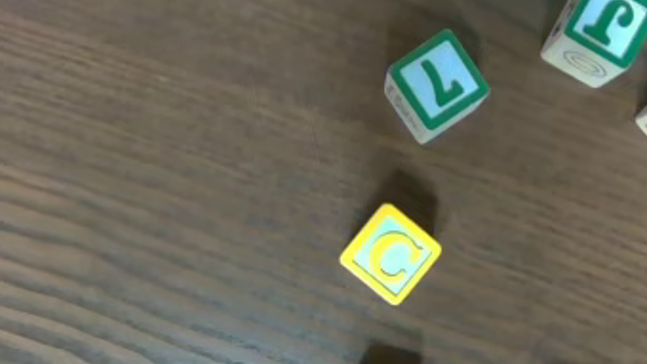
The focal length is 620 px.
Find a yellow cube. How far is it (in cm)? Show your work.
Location: (392, 252)
Endpoints: (366, 284), (414, 225)
Size in pixels = √((414 - 366)² + (284 - 225)²) = 76 px
True size ≈ 3.0 cm
Distance from the camera = focal length × true size / size in pixels = 620 × 3.0 / 76 = 24.5 cm
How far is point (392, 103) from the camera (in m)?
0.265
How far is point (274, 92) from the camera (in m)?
0.269
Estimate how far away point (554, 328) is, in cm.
27.6
